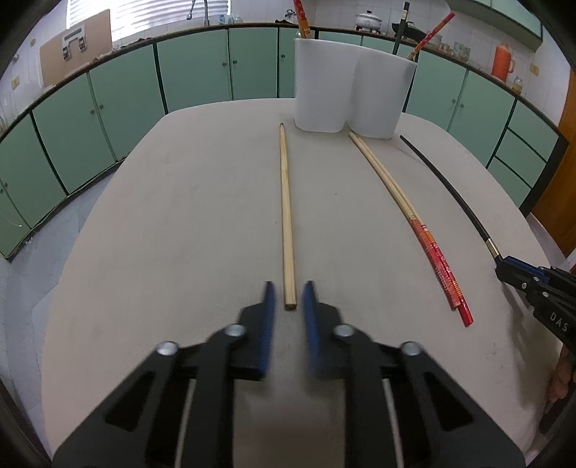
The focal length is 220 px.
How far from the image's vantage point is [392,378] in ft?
0.208

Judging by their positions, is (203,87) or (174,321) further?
(203,87)

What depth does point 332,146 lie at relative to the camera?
0.238 m

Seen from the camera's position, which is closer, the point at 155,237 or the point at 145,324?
the point at 145,324

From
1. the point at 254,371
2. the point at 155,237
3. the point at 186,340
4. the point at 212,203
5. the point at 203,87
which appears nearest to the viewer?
the point at 254,371

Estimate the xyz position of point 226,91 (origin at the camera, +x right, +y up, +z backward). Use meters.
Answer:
(-0.444, 1.020, -1.272)

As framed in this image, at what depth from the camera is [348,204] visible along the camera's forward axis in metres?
0.175

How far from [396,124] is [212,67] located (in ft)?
4.671

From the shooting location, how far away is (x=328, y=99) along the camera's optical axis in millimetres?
222

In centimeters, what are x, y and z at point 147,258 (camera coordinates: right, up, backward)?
(-10.4, -1.6, -13.7)

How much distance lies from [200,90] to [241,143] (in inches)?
53.71

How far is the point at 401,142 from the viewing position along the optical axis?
0.265 meters

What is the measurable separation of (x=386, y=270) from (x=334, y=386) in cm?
8.1

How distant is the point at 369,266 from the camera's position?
13.8 centimetres

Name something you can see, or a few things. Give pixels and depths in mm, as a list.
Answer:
- beige table (180, 223): 159 mm
- plain pale wooden chopstick (286, 216): 163 mm

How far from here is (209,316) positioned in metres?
0.114

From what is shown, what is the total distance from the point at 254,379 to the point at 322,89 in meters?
0.269

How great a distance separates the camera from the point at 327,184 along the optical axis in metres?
0.192
